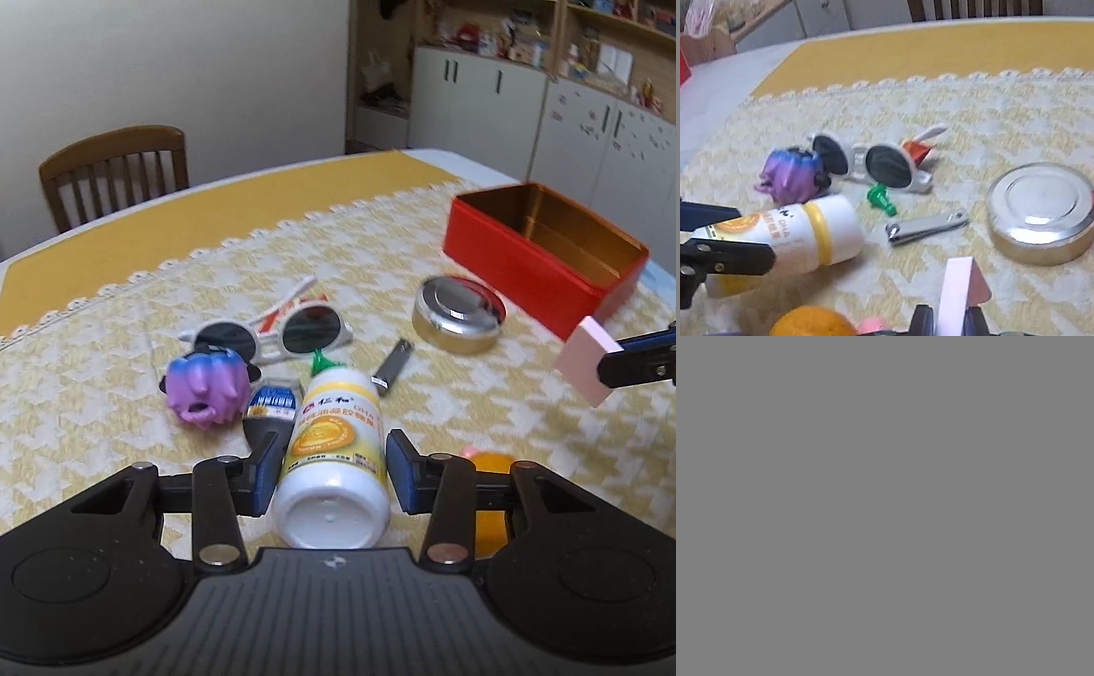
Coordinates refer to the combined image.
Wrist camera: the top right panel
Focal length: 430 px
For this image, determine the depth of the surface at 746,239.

It's about 23.4 centimetres away.

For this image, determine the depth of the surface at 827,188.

It's about 36.9 centimetres away.

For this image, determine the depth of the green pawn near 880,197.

It's about 32.7 centimetres away.

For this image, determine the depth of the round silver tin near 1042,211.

It's about 25.5 centimetres away.

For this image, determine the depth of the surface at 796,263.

It's about 25.3 centimetres away.

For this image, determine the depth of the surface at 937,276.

It's about 26.7 centimetres away.

